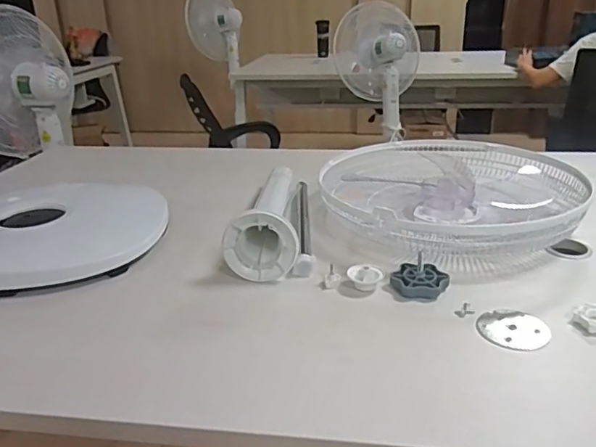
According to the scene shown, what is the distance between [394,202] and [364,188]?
6.5 centimetres

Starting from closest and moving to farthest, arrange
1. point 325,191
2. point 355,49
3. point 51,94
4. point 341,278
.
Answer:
point 341,278
point 325,191
point 51,94
point 355,49

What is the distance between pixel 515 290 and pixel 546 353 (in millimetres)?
132

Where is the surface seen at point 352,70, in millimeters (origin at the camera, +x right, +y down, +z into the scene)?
(261, -730, 2599)

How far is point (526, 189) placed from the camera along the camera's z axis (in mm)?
957

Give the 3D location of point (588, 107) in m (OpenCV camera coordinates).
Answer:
(1.223, -0.487, 2.300)

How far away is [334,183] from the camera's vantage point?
1.02m

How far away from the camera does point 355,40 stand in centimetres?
257.2

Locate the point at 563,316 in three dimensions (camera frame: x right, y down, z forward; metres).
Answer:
(0.332, 0.116, 0.682)

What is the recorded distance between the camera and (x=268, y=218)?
75.9 centimetres

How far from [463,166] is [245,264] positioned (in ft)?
1.87

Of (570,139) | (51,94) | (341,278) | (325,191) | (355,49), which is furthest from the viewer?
(355,49)

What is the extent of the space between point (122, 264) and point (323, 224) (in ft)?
1.15

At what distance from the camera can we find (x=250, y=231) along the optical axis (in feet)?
2.65

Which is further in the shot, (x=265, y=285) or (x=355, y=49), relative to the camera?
(x=355, y=49)

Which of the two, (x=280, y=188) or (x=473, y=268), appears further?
(x=280, y=188)

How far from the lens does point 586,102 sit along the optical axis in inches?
90.16

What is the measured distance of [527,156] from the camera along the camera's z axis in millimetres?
1076

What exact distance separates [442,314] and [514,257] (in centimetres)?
20.1

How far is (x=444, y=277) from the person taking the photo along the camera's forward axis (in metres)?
0.74

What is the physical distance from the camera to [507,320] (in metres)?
0.68

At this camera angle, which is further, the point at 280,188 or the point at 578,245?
the point at 280,188

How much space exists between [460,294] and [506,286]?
0.07 m
